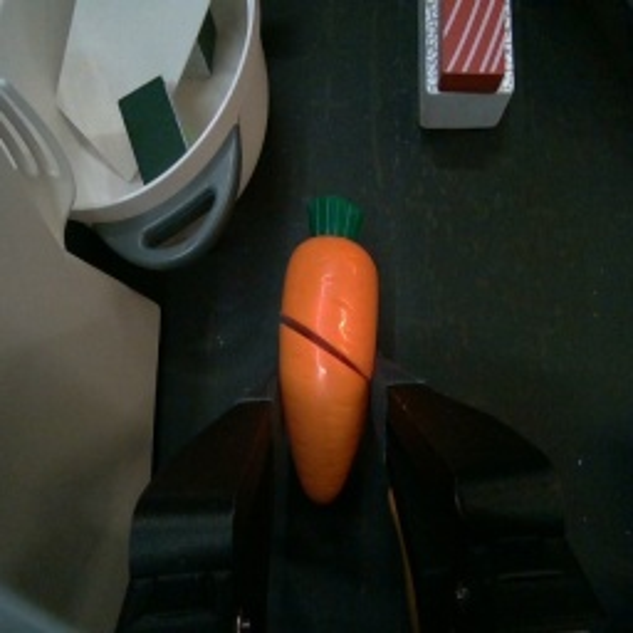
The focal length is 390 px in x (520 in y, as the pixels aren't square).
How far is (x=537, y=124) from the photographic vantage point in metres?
0.176

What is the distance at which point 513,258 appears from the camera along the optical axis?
0.169 metres

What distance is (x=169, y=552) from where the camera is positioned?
0.226ft

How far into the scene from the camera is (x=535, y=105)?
0.582 ft

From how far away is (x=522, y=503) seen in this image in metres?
0.072

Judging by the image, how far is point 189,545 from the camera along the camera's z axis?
2.72 inches

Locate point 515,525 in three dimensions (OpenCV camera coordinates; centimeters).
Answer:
(3.7, 2.9, 7.1)

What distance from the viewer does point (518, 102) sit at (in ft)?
0.584

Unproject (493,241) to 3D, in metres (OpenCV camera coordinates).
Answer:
(0.078, -0.026, 0.171)

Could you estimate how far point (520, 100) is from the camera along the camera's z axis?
0.178 m

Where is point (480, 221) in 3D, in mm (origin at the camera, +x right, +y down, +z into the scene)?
(73, -33, 172)

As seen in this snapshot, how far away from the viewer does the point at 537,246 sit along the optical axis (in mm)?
169
